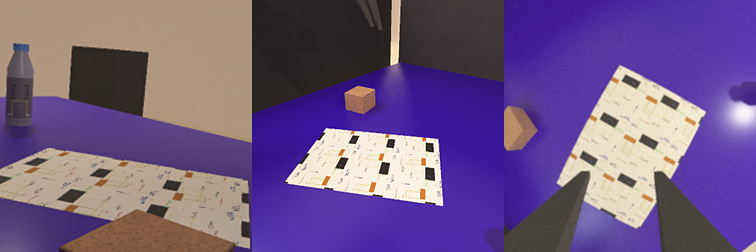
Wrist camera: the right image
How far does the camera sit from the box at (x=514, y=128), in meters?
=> The depth is 0.323 m.
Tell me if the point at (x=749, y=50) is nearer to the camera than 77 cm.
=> yes
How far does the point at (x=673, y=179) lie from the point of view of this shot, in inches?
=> Depth: 13.9 in.
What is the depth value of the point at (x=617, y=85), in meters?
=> About 0.370 m.
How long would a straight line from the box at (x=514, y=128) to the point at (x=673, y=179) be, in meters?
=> I get 0.351 m.
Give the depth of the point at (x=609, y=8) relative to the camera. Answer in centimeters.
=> I'd say 38.2 cm.
